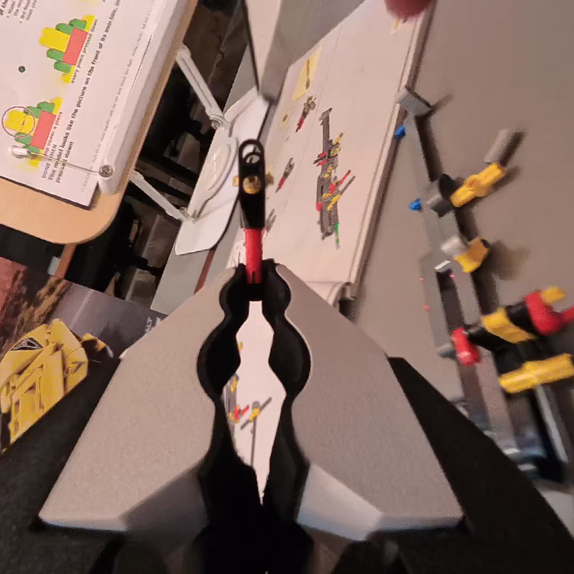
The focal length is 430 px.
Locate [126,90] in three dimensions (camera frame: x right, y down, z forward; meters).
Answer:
(-0.156, -0.185, 0.416)

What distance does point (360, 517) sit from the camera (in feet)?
0.208

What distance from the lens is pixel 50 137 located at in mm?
402

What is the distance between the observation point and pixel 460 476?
0.232 ft

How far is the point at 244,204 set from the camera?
0.126m

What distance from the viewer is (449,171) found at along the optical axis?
0.240m

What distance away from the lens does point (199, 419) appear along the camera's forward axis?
7.8cm

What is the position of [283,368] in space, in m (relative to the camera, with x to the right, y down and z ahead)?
(-0.002, 0.022, 0.110)

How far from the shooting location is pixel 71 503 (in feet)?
0.201

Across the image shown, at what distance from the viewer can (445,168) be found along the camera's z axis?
0.796 feet

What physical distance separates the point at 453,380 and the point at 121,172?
35.5 centimetres

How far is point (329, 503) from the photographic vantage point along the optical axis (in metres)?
0.066

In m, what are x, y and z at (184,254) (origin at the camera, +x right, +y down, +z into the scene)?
(-0.140, -0.041, 0.567)
